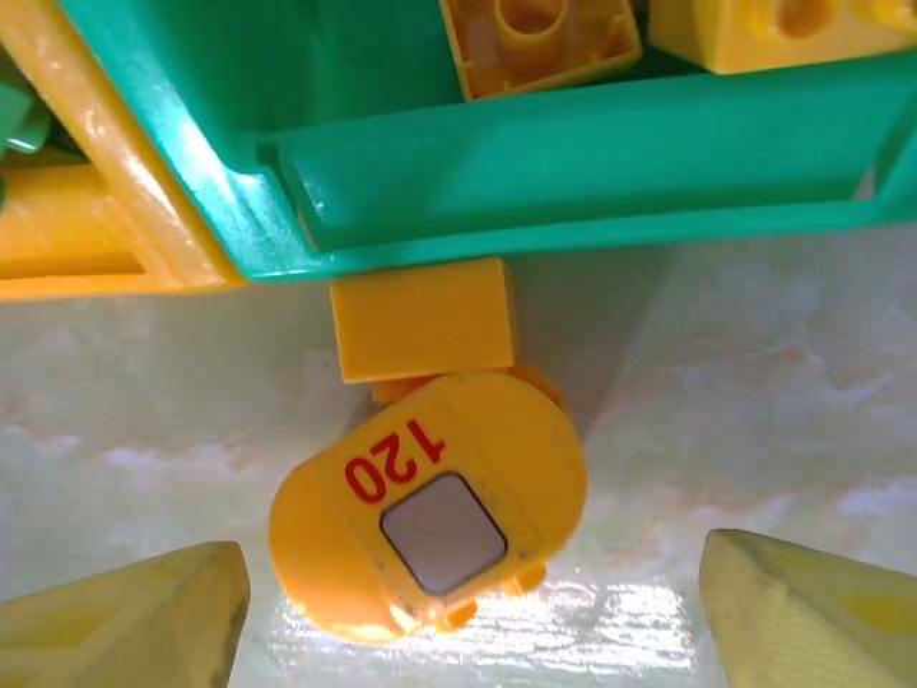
Along the gripper's pointing direction, how far is the fingertip plane from the green bin at pixel (572, 158)? I need it in cm. Use a full sentence. Depth-wise, along the approach, the green bin at pixel (572, 158) lies in front of the fingers by 2 centimetres.
Need the vertical delta between the gripper's pointing axis and the green bin at pixel (572, 158) in end-effector coordinates. I need it in cm. Use a full sentence. In the gripper's frame, the green bin at pixel (572, 158) sits relative to its pointing line, up or down, at 6 centimetres up.
With respect to the gripper, is the green bin at pixel (572, 158) located on the left or on the right? Use a full sentence. To reach the green bin at pixel (572, 158), the hand has to go right.
